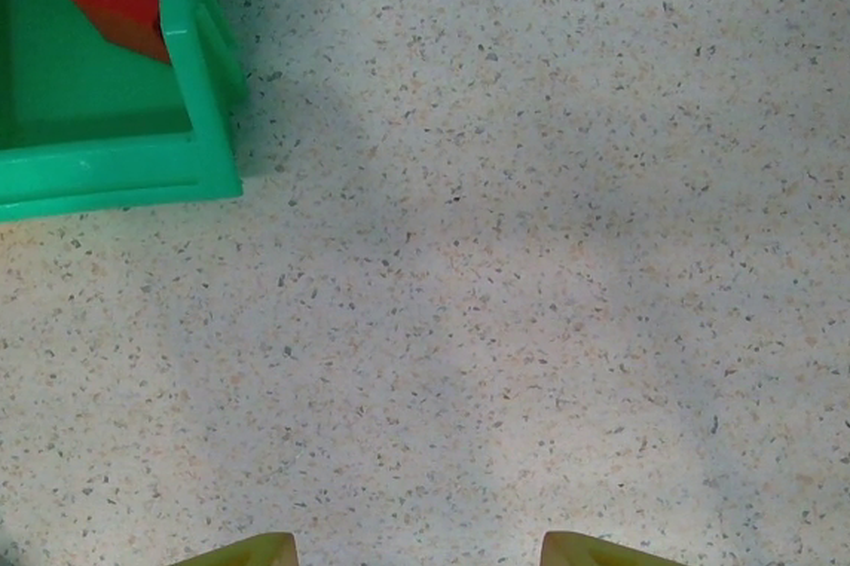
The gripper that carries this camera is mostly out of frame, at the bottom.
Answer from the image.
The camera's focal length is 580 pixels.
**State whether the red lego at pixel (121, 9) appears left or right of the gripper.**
Left

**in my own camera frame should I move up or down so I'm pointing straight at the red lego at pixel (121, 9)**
Up

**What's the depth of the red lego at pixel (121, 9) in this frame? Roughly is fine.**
237 mm

